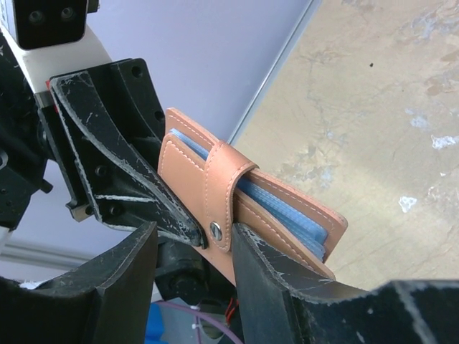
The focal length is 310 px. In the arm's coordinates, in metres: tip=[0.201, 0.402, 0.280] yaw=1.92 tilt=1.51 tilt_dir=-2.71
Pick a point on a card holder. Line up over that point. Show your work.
Card holder: at (227, 193)
Spot straight below the gripper: (211, 237)
Gap right in the picture ≈ 0.028 m
Gap up in the picture ≈ 0.007 m
Picture right, in the arm's axes = (cos(yaw), sin(yaw)) = (cos(1.92), sin(1.92)) = (-0.342, 0.940)
Picture up, in the arm's axes = (-sin(yaw), cos(yaw)) = (-0.940, -0.342)
Move = gap right * picture right + gap up * picture up = 0.028 * (-0.342, 0.940) + 0.007 * (-0.940, -0.342) = (-0.016, 0.024) m
Target = tip + move = (0.201, 0.402) + (-0.016, 0.024) = (0.185, 0.426) m
Length of the move = sqrt((-0.016)^2 + 0.024^2) = 0.029 m
Lined up before moving (within 0.02 m)? 0.029 >= 0.02, so no
